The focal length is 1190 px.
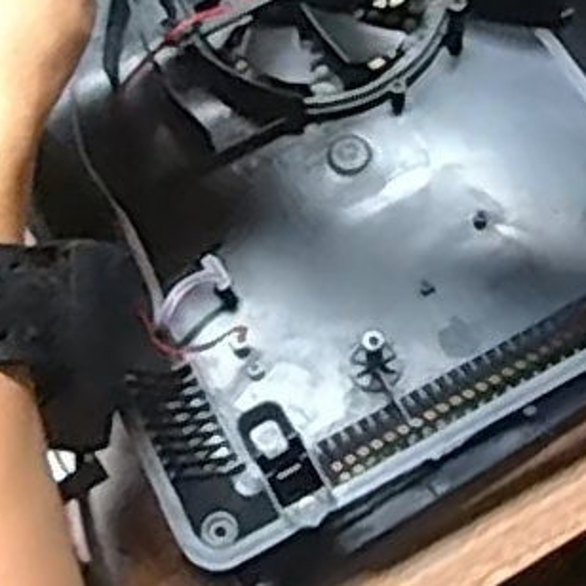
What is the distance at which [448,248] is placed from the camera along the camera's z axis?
1.652 feet

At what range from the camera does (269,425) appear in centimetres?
49.3

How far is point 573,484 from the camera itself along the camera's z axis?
0.48 metres

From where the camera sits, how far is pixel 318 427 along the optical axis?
0.48 m

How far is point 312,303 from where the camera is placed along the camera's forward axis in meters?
0.50

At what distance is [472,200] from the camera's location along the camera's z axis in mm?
510

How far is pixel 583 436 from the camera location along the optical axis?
0.49m

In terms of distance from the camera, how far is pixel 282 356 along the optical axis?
0.49m

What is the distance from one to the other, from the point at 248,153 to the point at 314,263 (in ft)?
0.19

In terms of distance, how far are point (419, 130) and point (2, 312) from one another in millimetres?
251

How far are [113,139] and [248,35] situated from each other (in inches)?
3.12

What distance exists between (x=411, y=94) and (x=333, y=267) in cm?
9.1

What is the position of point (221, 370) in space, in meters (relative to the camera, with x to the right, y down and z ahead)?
(-0.029, 0.031, 0.492)

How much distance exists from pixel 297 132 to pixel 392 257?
0.236ft

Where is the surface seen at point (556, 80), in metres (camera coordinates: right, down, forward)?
(0.118, -0.095, 0.527)

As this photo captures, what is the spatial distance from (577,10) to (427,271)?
0.14m

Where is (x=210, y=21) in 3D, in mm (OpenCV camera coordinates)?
(-37, -120, 525)

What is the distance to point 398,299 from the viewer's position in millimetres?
499
